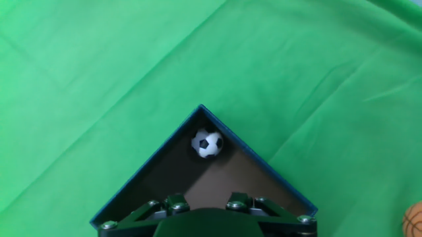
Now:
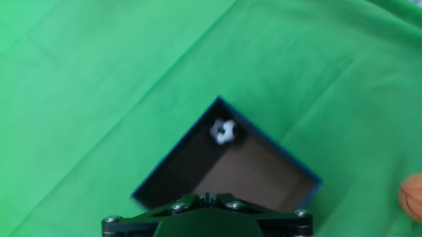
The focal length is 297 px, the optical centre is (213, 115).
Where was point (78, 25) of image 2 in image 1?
[49, 17]
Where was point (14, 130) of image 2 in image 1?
out of view
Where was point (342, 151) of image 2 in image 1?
[340, 170]
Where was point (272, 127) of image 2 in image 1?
[263, 140]
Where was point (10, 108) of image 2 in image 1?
out of view
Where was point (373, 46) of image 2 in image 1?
[378, 53]
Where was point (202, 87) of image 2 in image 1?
[186, 93]
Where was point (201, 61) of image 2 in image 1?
[186, 63]
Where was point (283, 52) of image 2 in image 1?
[278, 57]
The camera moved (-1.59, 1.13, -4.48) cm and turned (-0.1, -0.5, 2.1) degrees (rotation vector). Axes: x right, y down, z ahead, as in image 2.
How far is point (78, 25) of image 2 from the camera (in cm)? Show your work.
Match in image 1: (49, 17)
Lens distortion: small
Without the rotation = (49, 17) rotated by (0.1, 0.5, -2.1) degrees = (49, 23)
Disparity in x = 49 - 78 = -29 px
Pixels from centre = 49 - 213 = -164 px
Depth = (focal length * move right - pixels from centre * move ahead) / disparity = (297 * (-1.59) - (-164) * (-4.48)) / (-29) = (-472.23 - 734.72) / (-29) = -1206.95 / (-29) = 41.6 cm
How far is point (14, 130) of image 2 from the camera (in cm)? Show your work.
Match in image 1: out of view, so can't triangulate
Depth by eye ~ 39.2 cm
